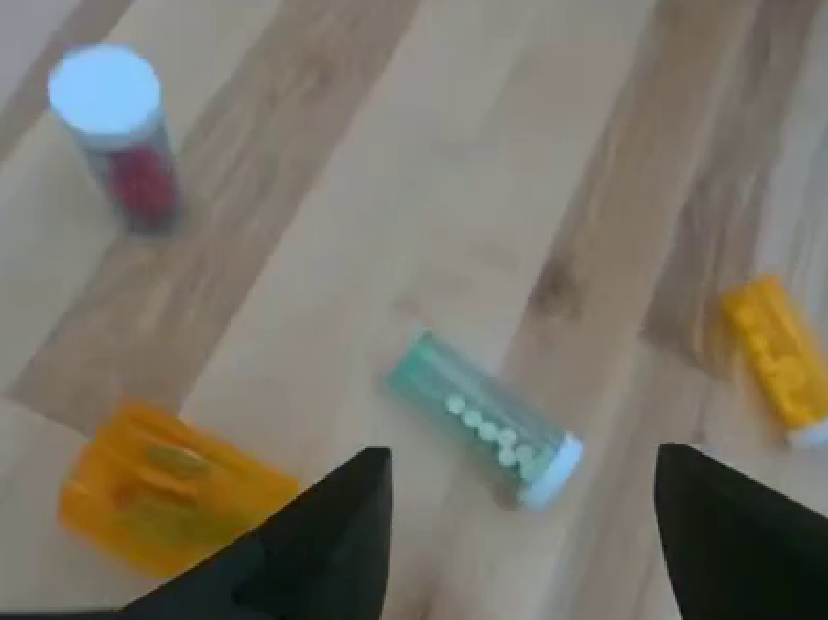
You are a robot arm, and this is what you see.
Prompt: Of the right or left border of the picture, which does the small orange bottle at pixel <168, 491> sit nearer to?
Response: left

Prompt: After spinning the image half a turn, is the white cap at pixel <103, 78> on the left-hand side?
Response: no

